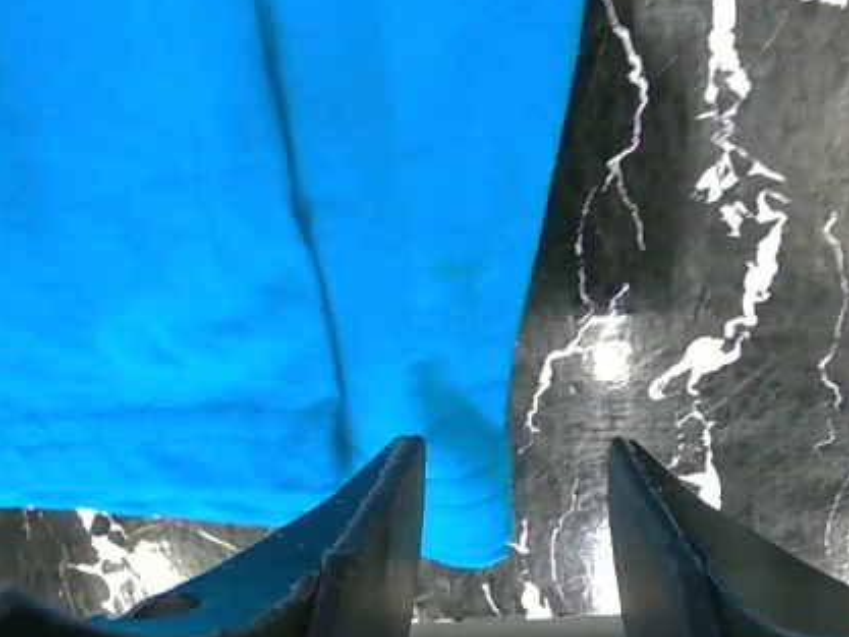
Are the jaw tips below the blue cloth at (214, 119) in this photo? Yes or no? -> yes
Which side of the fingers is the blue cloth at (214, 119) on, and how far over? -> left: 5.9 centimetres
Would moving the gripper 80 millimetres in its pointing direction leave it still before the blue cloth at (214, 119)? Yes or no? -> no
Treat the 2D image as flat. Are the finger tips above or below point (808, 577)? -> above
